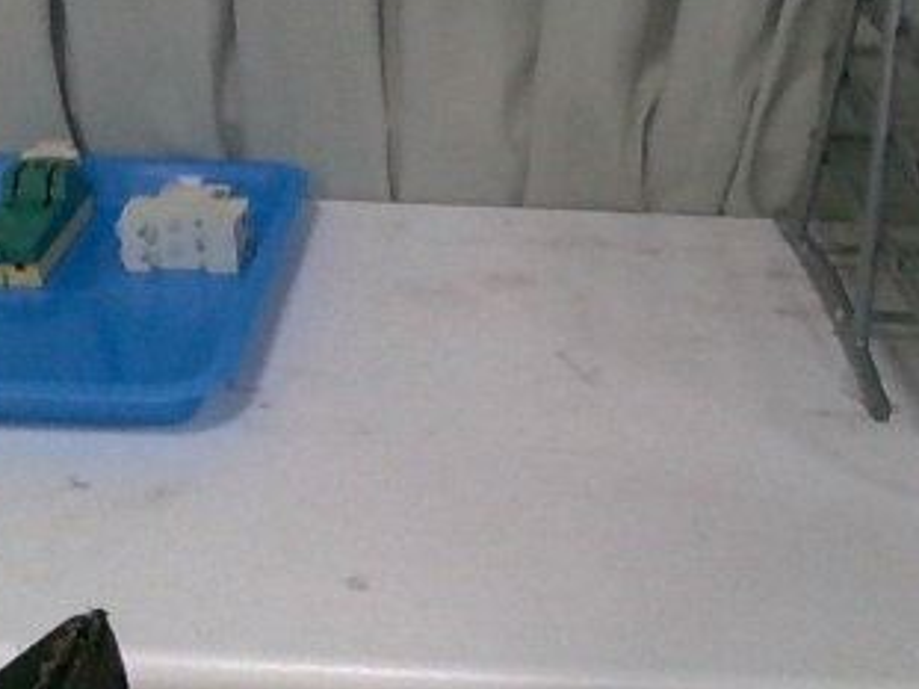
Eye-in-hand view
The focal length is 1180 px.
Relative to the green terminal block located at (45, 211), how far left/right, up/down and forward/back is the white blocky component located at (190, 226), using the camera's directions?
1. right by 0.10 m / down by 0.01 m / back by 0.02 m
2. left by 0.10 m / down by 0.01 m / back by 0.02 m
1
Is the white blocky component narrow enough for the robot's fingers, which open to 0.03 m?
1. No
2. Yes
1
